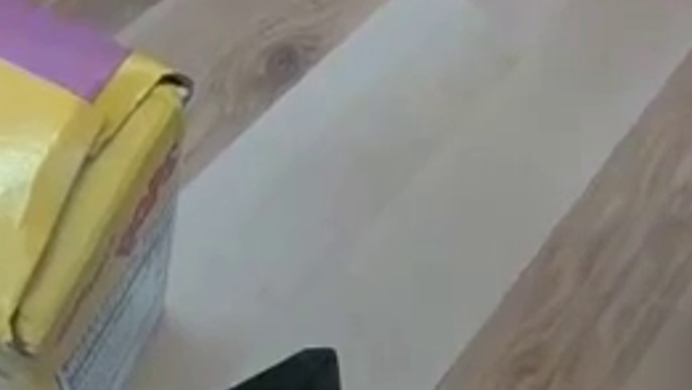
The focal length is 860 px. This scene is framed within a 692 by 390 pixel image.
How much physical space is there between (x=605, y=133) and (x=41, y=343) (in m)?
0.215

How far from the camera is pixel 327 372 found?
10.3cm

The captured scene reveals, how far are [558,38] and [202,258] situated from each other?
0.459 feet

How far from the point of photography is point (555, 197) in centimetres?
26.7

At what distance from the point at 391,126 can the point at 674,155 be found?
10.1 cm

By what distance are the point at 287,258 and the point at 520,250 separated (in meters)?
0.070

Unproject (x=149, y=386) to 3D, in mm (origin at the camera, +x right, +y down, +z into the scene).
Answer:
(-47, 48, 222)

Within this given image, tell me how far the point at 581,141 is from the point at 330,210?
3.49 inches

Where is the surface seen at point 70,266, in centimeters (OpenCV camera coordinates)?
(-3.2, 0.9, 10.8)

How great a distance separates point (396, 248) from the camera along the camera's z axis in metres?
0.250

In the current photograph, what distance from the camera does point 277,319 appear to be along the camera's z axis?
0.771ft

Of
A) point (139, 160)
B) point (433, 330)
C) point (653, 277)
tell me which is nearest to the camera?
point (139, 160)

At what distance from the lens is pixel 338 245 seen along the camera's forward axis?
24.6 centimetres

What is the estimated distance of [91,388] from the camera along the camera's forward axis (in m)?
0.159

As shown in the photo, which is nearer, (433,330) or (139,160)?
(139,160)

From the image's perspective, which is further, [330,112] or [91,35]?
[330,112]

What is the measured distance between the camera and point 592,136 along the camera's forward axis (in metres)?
0.278

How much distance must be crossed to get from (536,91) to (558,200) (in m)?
0.038

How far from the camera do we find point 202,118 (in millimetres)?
251

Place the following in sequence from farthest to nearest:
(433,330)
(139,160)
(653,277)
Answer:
1. (653,277)
2. (433,330)
3. (139,160)

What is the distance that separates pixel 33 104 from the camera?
4.34 inches

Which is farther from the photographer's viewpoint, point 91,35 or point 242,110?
point 242,110

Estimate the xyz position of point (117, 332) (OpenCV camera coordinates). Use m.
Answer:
(-0.039, 0.024, 0.159)
